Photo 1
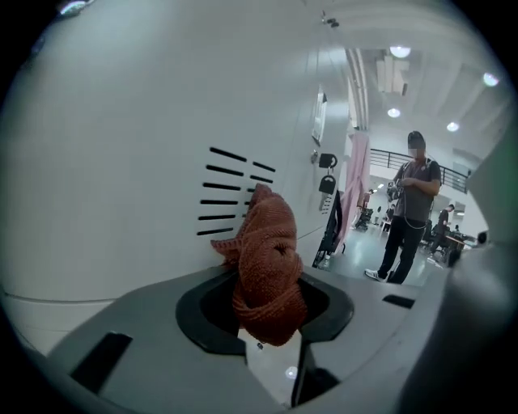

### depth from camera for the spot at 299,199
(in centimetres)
approximately 16.9 cm

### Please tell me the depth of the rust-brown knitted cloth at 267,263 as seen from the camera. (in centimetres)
approximately 7.6 cm

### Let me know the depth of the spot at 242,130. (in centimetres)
approximately 7.8 cm

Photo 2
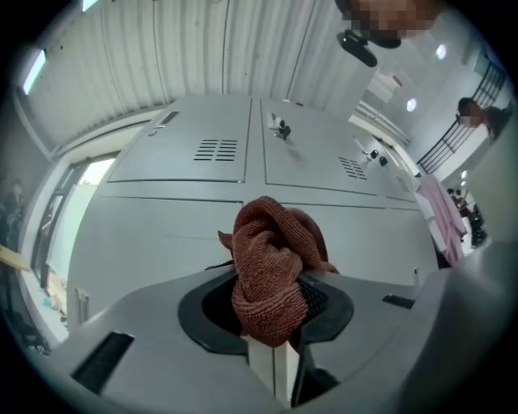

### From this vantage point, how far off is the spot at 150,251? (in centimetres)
approximately 10.5 cm

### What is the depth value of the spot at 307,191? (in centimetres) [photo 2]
approximately 17.7 cm

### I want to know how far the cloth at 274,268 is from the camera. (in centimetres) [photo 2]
approximately 7.9 cm

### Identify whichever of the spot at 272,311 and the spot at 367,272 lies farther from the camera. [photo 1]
the spot at 367,272

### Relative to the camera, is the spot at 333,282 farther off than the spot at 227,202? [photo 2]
nope

